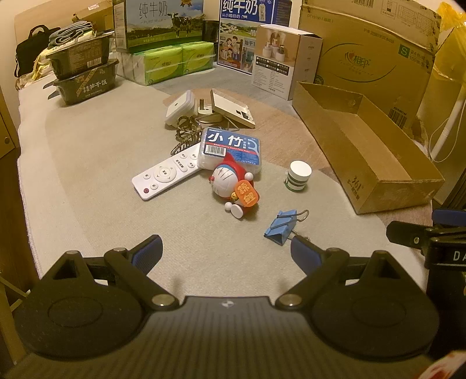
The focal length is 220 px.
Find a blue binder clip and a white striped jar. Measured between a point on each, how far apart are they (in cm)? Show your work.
Blue binder clip: at (281, 226), depth ≈ 23.0 cm
White striped jar: at (298, 175), depth ≈ 27.2 cm
Gap in the image plane ≈ 6.6 cm
Depth gap = 27.2 - 23.0 = 4.2 cm
Distance = sqrt(gap in the image plane^2 + depth gap^2) = sqrt(6.6^2 + 4.2^2) = 7.8 cm
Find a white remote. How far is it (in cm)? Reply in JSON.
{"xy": [164, 173], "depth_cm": 27.9}
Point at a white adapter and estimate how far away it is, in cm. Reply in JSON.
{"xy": [179, 108], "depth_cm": 35.3}
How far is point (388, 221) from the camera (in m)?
0.26
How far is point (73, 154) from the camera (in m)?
0.32
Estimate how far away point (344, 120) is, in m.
0.46
